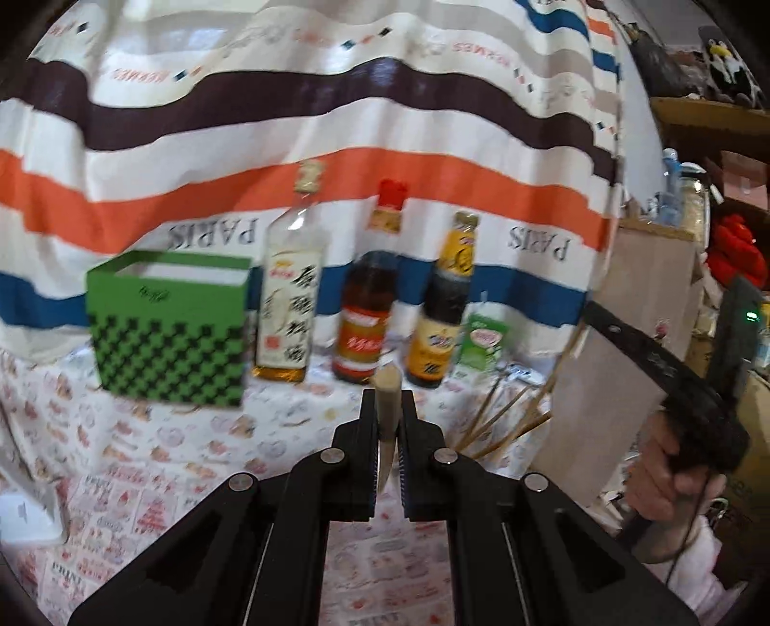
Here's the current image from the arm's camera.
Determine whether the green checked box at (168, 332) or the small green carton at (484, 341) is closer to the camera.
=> The green checked box.
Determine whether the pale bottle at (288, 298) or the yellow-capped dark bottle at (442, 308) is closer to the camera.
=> The pale bottle.
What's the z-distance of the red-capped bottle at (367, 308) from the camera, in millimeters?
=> 343mm.
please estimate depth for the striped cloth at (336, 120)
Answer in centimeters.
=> 29.3cm.
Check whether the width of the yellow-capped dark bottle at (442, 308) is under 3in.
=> Yes.
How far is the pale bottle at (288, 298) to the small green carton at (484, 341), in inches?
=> 11.3in.
